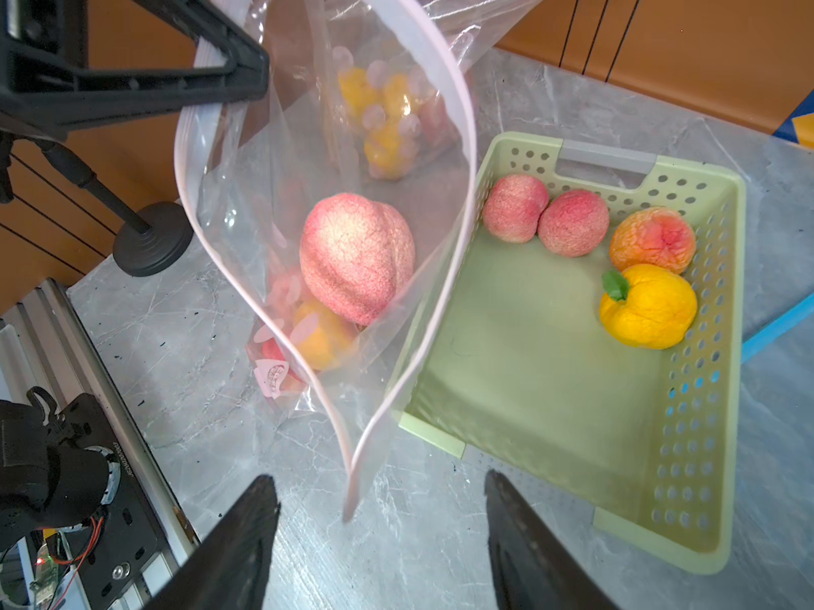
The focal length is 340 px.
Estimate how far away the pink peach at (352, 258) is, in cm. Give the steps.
True span ≈ 5.6 cm
Edges: (325, 305), (384, 203)
Span in pixels = √((384 - 325)² + (305 - 203)²) = 118 px
Depth = focal length × true span / span in pixels = 340 × 5.6 / 118 = 16.1 cm
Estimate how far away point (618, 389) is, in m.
0.304
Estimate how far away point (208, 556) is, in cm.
6.7
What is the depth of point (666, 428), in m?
0.270
